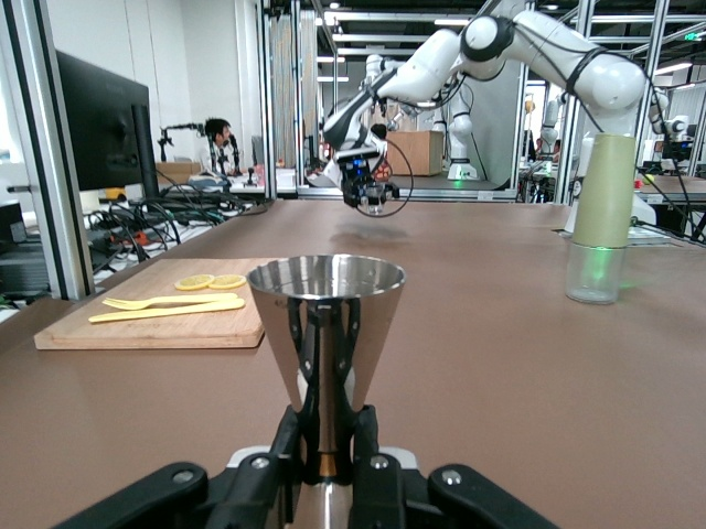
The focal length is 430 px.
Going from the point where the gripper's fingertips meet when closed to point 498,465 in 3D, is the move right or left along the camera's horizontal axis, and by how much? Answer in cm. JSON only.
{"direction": "right", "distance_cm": 10.9}

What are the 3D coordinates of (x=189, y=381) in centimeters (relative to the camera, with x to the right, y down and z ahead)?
(-15.7, 10.6, 39.9)

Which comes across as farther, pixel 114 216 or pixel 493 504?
pixel 114 216

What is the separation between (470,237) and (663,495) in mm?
818

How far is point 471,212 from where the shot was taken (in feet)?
4.868

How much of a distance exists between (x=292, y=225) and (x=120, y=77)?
66.2cm

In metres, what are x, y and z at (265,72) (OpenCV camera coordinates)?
(-0.357, -0.771, 1.662)

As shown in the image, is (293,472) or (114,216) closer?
(293,472)

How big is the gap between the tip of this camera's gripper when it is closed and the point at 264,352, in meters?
0.309

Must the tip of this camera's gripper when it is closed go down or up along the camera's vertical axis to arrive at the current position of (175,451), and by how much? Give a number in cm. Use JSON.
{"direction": "down", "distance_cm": 7.0}

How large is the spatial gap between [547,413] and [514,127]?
2.286m

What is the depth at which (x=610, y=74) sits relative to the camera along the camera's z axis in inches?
34.87

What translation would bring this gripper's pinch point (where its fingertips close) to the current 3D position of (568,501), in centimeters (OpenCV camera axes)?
(14.3, 8.4, 10.1)

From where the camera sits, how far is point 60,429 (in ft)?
1.083

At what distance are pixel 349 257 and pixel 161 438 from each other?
0.846 feet

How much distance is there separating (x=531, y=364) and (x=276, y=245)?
0.651m

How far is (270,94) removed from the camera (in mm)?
1684

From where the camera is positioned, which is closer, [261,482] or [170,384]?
[261,482]

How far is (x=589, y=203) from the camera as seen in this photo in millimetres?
588

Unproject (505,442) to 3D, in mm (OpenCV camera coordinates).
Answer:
(112, 130, 319)

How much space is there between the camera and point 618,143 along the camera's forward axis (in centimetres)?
55.6

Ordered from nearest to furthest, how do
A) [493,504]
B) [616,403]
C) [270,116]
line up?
[493,504]
[616,403]
[270,116]

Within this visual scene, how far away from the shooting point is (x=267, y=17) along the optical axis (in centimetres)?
166.9

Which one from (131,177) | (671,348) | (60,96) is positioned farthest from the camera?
(131,177)

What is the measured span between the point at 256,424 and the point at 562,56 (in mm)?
985

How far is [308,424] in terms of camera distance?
124 millimetres

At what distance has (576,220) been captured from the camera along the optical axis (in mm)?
614
